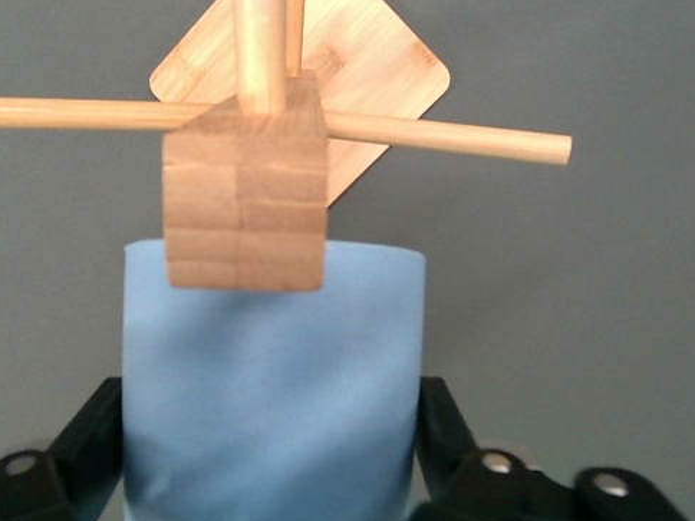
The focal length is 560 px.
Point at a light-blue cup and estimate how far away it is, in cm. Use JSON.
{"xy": [272, 402], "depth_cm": 11.9}
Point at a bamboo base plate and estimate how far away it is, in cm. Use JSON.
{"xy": [374, 68], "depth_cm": 40.4}
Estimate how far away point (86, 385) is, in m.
0.484
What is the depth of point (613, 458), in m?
0.501
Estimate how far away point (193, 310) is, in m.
0.119
